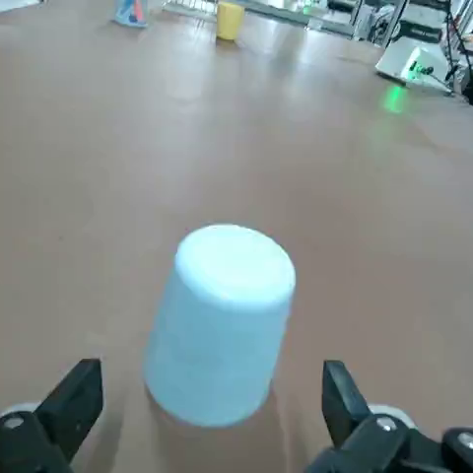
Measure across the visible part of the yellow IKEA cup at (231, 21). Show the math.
Actual size ~ 7.0 cm
Edges: (217, 21), (241, 21)
Size in pixels = 241 - 217 = 24 px
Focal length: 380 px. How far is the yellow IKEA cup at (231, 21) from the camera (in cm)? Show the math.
Depth = focal length * actual size / size in pixels = 380 * 7.0 / 24 = 110.8 cm
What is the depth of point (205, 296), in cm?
15.9
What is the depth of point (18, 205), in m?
0.301
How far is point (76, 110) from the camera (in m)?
0.469
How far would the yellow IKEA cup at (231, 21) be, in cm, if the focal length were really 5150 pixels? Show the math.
Depth = focal length * actual size / size in pixels = 5150 * 7.0 / 24 = 1502.1 cm
